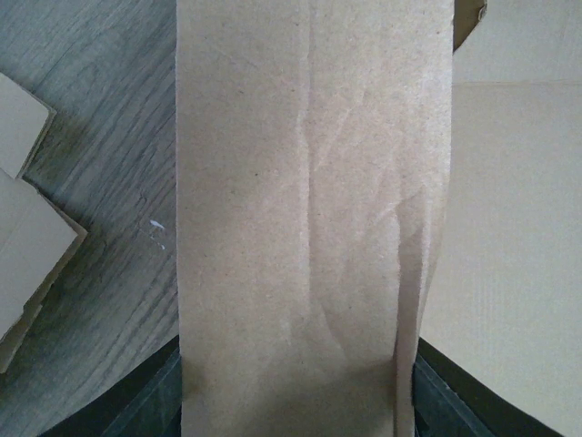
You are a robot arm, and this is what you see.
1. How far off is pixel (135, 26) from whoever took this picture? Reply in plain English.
About 26.7 cm.
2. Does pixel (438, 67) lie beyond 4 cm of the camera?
Yes.
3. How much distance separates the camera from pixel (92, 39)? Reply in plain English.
It's about 26.9 cm away.
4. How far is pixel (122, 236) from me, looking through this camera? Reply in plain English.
Approximately 26.5 cm.
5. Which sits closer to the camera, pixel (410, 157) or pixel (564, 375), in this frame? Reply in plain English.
Pixel (410, 157) is closer to the camera.
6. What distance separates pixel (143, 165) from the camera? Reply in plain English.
Estimated at 26.5 cm.
